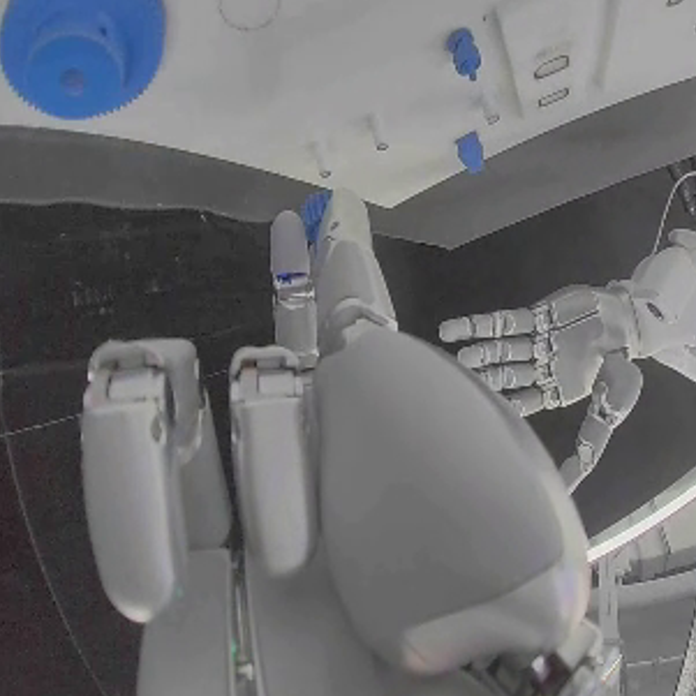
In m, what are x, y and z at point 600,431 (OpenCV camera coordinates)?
(0.195, 0.058, 0.192)

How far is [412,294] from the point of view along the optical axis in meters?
0.983

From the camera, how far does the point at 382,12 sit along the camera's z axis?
9.7cm

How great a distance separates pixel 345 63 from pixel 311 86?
0.020m

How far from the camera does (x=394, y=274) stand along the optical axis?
38.35 inches

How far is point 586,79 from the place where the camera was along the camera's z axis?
0.453ft

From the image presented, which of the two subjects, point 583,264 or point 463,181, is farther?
point 583,264

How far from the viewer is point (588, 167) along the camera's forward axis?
12.60 inches

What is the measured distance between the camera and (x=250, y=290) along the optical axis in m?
0.724

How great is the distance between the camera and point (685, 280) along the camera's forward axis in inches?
5.75

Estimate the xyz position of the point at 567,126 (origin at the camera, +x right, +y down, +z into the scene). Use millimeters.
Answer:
(193, -160, 204)

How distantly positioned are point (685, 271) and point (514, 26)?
0.208 m

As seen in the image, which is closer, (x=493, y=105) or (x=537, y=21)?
(x=537, y=21)

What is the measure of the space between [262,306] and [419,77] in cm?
65.5

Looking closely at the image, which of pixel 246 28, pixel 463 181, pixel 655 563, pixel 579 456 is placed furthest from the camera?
pixel 655 563

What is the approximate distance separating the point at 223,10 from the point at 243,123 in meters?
0.064

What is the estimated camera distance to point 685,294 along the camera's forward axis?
5.75 inches
